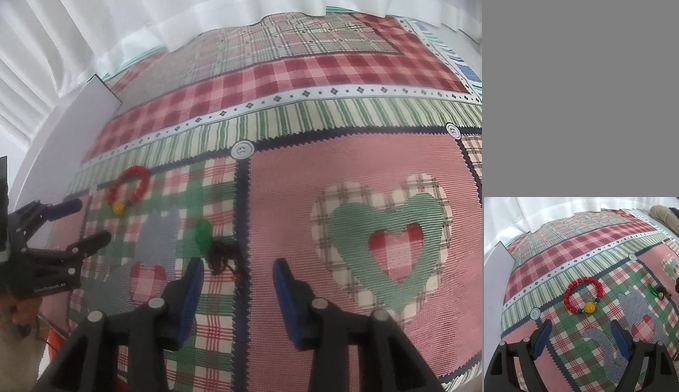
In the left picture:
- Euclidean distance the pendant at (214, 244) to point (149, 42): 626 mm
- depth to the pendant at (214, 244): 168 mm
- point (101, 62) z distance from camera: 472 mm
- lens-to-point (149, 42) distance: 461 mm
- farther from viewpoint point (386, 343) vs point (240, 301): point (240, 301)
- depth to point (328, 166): 164 mm
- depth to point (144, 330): 58 mm
